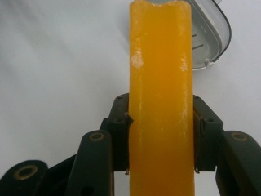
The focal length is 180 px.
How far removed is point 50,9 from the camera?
0.884 feet

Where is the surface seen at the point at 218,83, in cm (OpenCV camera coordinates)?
(12.3, -2.0, 23.8)

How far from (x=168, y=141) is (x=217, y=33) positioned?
17.1cm

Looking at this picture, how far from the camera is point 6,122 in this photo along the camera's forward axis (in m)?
0.24

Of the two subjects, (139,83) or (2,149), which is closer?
(139,83)

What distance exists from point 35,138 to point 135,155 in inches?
7.64

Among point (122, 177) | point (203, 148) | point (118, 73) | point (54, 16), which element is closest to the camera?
point (203, 148)

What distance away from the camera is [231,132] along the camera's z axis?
70mm

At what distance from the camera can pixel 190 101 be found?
0.08m

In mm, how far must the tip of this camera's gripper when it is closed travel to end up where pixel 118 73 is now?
144

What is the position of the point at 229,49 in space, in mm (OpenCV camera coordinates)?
(145, -71, 249)

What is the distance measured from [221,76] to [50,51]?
24.3cm

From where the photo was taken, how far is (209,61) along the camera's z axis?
189 millimetres

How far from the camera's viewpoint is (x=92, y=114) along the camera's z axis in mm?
235

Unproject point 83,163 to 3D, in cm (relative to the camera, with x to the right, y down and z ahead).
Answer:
(-1.5, 2.1, 5.8)

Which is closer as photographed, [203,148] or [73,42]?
[203,148]

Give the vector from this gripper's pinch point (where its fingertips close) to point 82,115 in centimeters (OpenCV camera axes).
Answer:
(-7.9, 1.6, 12.3)

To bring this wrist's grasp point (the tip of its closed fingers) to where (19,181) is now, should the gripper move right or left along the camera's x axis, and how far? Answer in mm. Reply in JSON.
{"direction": "left", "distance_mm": 48}

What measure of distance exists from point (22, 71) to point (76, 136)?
11.8 cm

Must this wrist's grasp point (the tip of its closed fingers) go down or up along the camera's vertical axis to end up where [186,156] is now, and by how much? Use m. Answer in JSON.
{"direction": "down", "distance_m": 0.020}

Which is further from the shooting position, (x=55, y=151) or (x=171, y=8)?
(x=55, y=151)

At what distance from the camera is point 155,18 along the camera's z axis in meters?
0.09

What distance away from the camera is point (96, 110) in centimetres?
23.5

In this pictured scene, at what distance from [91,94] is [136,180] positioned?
173 mm

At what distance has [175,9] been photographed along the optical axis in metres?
0.08

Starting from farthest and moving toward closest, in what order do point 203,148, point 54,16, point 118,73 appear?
1. point 54,16
2. point 118,73
3. point 203,148

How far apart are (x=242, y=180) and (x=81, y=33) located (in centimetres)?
26.2
